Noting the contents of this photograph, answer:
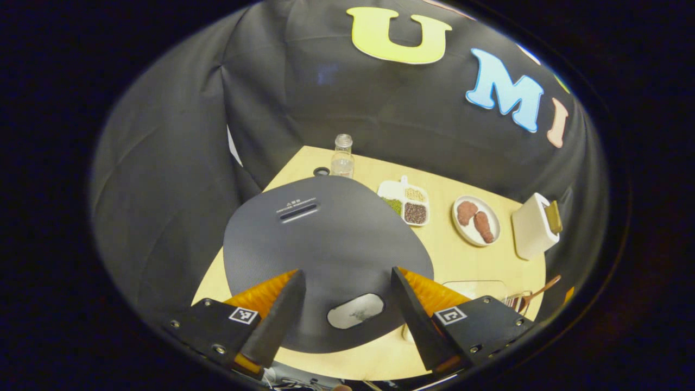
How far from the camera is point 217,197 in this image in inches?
26.79

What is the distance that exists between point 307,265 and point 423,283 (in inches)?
4.66

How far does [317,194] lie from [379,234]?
0.345 feet

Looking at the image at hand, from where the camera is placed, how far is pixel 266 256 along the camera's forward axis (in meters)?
0.176

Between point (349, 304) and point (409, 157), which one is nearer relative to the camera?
point (349, 304)

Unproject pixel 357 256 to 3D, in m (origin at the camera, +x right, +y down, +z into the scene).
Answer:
(0.009, 0.068, 0.177)

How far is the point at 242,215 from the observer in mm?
212

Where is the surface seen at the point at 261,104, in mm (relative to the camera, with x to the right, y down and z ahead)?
(-373, -466, 565)

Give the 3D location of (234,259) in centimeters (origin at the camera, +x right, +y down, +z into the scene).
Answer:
(-14.0, 8.2, 16.8)

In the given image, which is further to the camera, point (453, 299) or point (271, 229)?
point (271, 229)

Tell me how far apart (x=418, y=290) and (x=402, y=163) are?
0.656m

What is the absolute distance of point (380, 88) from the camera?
46.3cm

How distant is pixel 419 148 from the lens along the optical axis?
2.012 ft

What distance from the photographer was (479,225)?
47.4cm

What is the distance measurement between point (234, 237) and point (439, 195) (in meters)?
0.645

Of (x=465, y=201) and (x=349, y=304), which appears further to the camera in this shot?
(x=465, y=201)

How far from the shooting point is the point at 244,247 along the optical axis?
7.14 inches

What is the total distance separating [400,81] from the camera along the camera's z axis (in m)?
0.424

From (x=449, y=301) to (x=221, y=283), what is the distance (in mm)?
471

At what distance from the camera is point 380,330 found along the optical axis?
11.9 centimetres

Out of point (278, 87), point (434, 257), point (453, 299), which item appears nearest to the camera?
point (453, 299)

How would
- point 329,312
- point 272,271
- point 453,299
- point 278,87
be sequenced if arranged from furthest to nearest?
point 278,87, point 272,271, point 329,312, point 453,299

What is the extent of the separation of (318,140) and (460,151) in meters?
0.589
